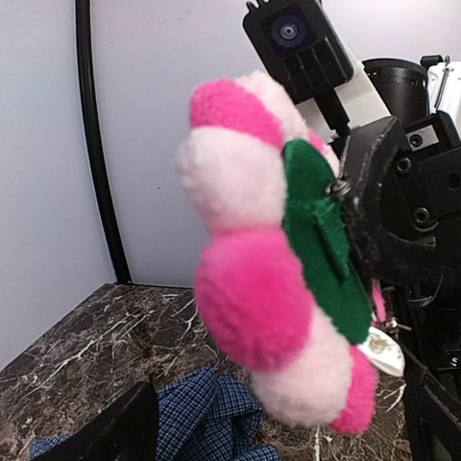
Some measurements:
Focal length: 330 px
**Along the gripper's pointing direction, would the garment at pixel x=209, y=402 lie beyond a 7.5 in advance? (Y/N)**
N

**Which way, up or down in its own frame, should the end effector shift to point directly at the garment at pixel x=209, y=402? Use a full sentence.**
For pointing at the garment at pixel x=209, y=402, the required vertical shift in the tool frame is down.

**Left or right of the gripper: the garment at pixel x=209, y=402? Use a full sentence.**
Compared with the jaws, the garment at pixel x=209, y=402 is off to the left.

